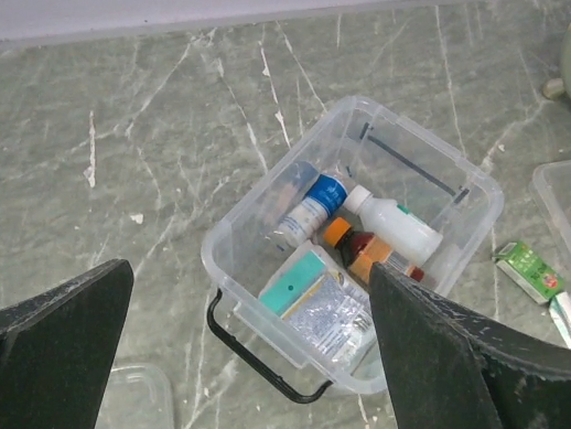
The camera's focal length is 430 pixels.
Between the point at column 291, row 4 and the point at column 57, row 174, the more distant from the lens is the point at column 291, row 4.
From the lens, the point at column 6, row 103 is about 498 millimetres away.
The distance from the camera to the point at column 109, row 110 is 507 millimetres.
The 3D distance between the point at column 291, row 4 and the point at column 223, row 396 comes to 518 millimetres.
